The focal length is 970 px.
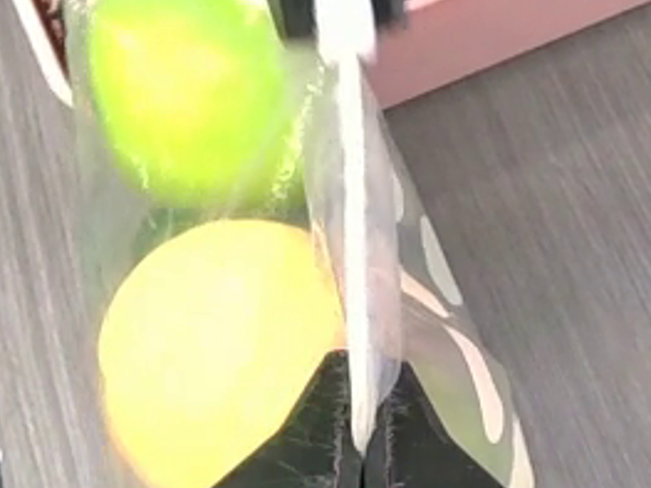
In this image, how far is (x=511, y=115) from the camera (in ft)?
1.401

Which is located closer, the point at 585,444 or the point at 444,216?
the point at 585,444

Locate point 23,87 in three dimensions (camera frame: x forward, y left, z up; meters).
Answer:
(0.439, 0.133, 0.069)

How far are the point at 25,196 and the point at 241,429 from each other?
0.229m

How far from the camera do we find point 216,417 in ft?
0.743

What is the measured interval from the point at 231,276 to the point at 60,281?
7.11 inches

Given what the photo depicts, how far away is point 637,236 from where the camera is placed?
402mm

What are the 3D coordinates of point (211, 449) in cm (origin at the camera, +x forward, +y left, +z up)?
(22.5, 2.6, -4.7)

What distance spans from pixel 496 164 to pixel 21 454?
0.225 meters

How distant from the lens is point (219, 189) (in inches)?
10.20

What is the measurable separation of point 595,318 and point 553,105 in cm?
10.1

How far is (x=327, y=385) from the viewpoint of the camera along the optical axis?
0.127 m

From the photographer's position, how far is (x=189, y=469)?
0.745ft

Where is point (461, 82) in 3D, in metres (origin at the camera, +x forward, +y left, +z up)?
(0.434, -0.061, 0.072)

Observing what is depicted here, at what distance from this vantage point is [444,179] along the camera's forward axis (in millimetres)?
415

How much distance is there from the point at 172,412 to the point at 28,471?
166mm

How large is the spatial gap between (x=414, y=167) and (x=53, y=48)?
0.503 ft

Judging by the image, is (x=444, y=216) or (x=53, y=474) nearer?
(x=53, y=474)

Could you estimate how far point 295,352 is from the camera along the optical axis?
22.8 cm

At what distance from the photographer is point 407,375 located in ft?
0.434
